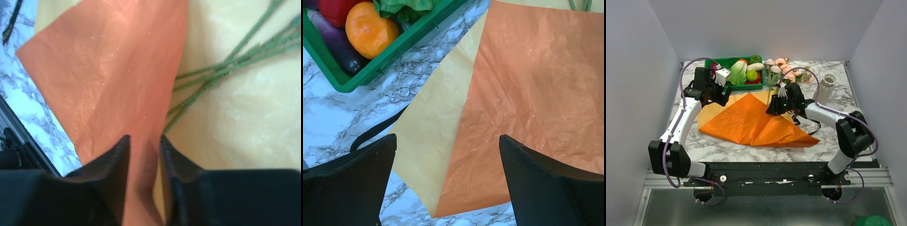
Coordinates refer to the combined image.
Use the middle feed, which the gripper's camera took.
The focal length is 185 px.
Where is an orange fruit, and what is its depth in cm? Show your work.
Pixel: (372, 29)
Endpoints: (350, 10), (387, 47)
Size in pixels = √((387 - 350)² + (47 - 10)²) = 52 px
Actual size ≈ 7.7 cm
Distance from the camera = focal length × actual size / size in pixels = 185 × 7.7 / 52 = 27.4 cm
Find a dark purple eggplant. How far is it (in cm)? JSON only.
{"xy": [336, 42], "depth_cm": 30.0}
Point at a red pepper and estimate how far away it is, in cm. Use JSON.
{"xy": [336, 9], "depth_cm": 27.9}
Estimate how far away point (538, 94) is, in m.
0.308
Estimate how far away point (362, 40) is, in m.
0.279
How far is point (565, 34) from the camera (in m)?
0.296
